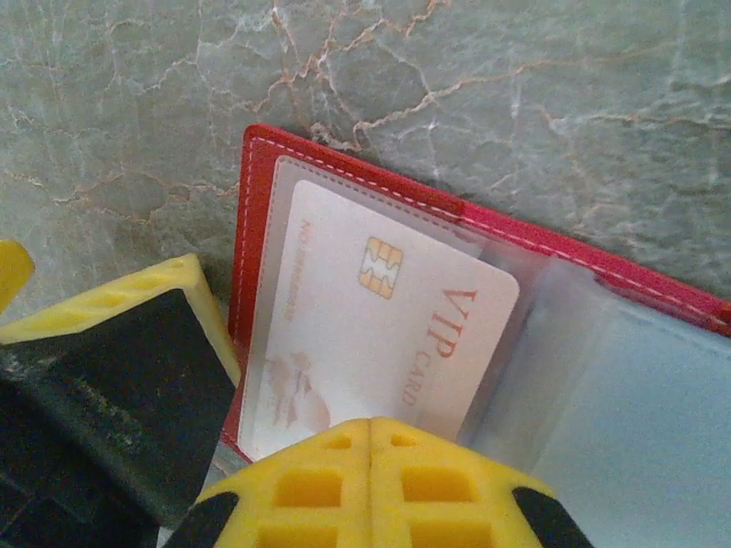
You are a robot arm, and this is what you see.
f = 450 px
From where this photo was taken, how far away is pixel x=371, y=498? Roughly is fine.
about 6 cm
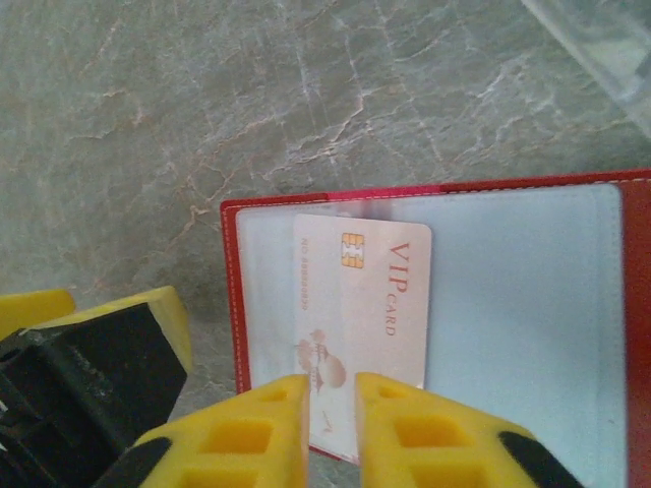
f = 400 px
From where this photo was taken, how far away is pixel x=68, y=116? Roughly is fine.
about 26 cm
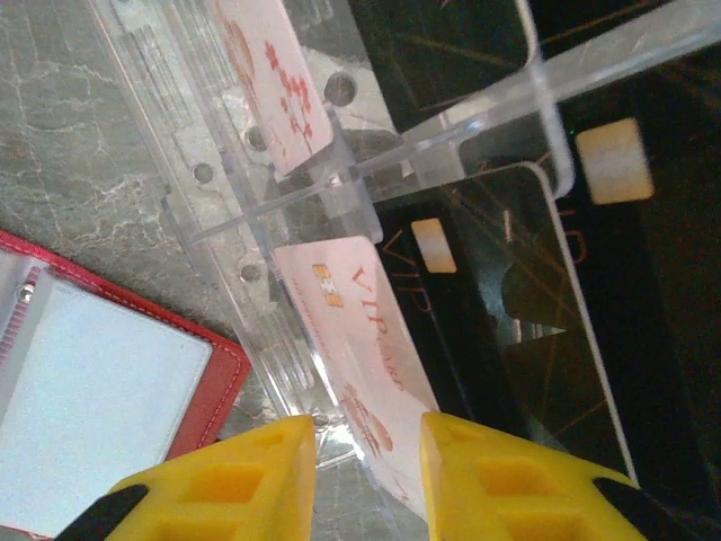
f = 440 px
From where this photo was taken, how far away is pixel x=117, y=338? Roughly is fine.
about 15 cm
